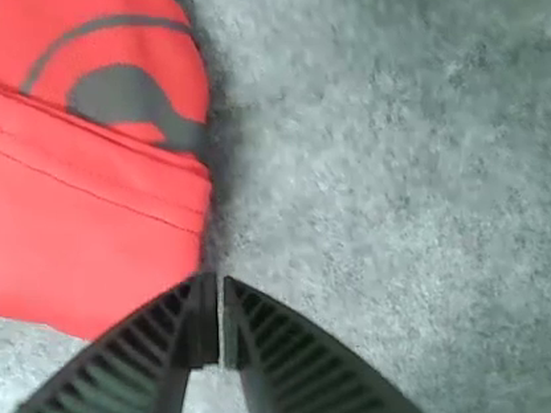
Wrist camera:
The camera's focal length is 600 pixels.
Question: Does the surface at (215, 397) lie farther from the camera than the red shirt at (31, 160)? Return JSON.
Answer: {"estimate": true}

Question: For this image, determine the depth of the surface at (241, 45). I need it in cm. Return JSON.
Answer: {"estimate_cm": 24}

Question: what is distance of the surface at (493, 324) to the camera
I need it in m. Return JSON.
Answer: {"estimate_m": 0.25}

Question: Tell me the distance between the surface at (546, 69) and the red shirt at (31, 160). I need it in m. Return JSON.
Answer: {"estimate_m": 0.19}

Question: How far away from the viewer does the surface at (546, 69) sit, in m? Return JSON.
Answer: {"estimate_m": 0.23}

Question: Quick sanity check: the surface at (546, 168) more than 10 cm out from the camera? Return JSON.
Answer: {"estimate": true}

